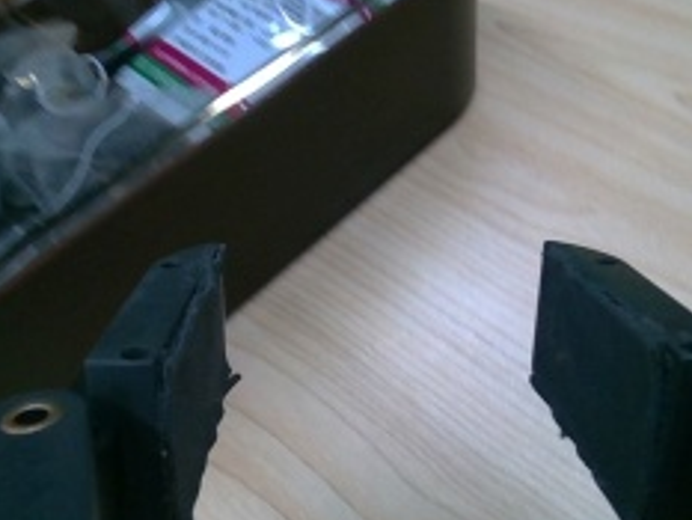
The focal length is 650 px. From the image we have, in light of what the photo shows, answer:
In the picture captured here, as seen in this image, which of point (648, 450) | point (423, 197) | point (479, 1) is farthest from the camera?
point (479, 1)

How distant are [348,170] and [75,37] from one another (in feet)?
0.337

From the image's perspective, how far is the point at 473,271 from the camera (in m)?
0.194

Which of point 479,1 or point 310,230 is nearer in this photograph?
point 310,230

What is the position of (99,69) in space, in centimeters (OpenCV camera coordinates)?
(-7.4, -5.7, 18.9)

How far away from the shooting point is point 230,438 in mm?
174

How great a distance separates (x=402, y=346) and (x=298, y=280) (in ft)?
0.130

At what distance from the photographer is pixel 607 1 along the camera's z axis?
0.260 meters

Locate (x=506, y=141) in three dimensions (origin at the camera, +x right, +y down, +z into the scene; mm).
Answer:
(55, -41, 223)

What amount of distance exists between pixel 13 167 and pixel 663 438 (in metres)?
0.159

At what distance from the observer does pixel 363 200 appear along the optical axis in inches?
8.42

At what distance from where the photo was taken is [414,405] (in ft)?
0.565

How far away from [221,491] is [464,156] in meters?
0.132

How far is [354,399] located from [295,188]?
0.061 meters

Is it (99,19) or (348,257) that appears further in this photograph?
(99,19)

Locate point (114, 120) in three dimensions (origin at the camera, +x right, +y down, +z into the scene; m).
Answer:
(-0.060, -0.036, 0.165)

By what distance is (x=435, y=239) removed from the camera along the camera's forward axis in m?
0.203

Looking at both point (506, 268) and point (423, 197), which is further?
point (423, 197)

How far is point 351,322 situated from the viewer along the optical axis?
190mm

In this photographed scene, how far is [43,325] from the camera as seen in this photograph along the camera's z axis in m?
0.146

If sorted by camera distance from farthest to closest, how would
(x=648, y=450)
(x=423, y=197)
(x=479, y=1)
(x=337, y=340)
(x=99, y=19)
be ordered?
(x=479, y=1) > (x=99, y=19) > (x=423, y=197) > (x=337, y=340) > (x=648, y=450)

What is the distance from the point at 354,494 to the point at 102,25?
0.189 metres

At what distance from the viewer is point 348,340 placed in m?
0.186
